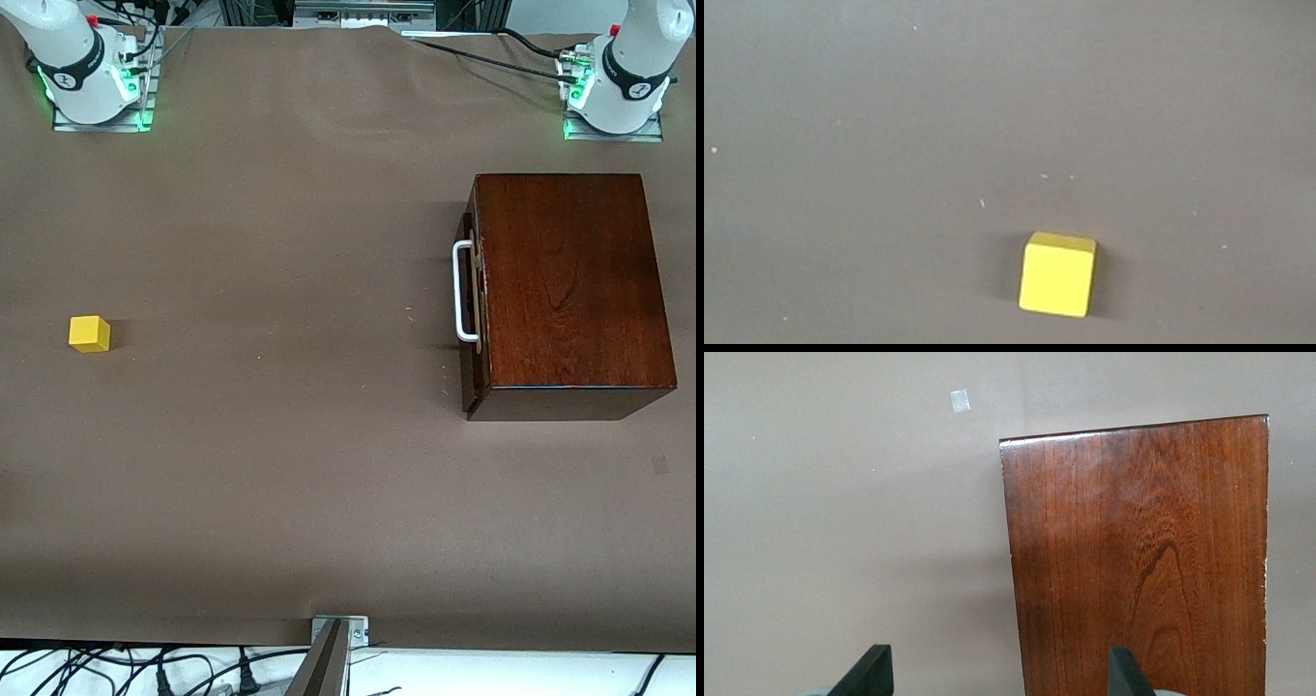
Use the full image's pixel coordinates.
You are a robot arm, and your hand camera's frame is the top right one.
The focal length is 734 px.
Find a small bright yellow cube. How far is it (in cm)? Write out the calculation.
Location: (1058, 273)
Endpoints: (1022, 270), (1094, 279)
Apparent size = √((1094 - 1022)² + (279 - 270)²) = 73 px
Real size ≈ 5.3 cm
Depth = focal length · real size / apparent size = 734 · 5.3 / 73 = 53.3 cm
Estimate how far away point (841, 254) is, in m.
0.586
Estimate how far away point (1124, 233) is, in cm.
57.2
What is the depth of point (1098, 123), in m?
0.559
